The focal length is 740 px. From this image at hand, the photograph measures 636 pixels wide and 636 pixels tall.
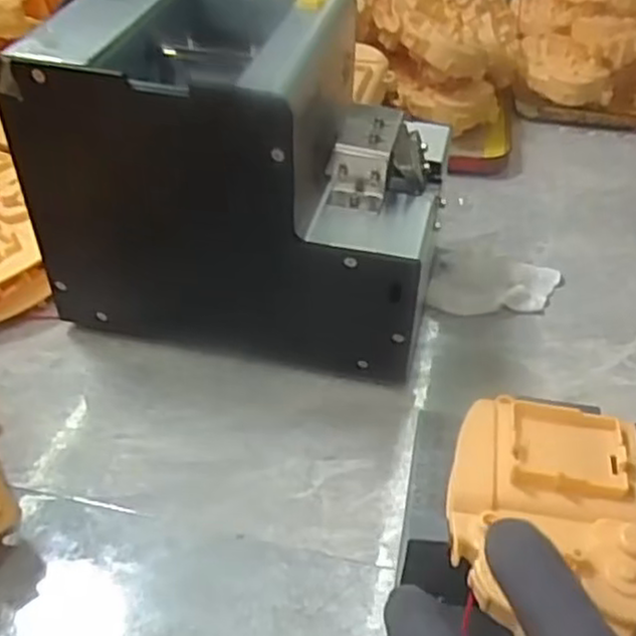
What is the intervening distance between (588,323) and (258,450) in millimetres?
199

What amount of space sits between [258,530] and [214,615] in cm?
4.0

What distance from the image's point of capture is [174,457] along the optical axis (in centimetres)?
33.7

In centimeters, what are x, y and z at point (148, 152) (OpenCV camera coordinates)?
(-7.2, -7.0, 32.2)

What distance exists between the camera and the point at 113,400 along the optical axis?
0.362m

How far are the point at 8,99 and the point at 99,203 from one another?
0.188 ft

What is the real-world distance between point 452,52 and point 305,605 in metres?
0.375

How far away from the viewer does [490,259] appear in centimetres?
44.7

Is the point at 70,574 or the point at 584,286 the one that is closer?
the point at 70,574

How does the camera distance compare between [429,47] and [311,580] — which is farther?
[429,47]

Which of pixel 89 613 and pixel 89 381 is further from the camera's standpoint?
pixel 89 381

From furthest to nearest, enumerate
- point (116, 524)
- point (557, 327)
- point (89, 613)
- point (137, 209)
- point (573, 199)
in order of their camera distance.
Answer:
point (573, 199) → point (557, 327) → point (137, 209) → point (116, 524) → point (89, 613)

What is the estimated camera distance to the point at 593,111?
56.8 cm

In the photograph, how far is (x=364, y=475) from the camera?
0.330 meters

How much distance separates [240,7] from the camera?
38.0cm

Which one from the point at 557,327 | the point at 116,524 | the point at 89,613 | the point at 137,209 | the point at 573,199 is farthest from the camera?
the point at 573,199

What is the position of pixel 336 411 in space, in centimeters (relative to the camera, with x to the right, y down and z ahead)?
(0.9, 4.5, 35.9)

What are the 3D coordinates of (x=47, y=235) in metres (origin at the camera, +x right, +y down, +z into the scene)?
(-0.128, -0.039, 0.358)

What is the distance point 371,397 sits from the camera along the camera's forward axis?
364 mm

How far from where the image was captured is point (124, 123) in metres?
0.312

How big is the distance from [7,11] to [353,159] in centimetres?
26.2

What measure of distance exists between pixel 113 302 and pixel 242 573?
0.514 ft

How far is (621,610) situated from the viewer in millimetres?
216
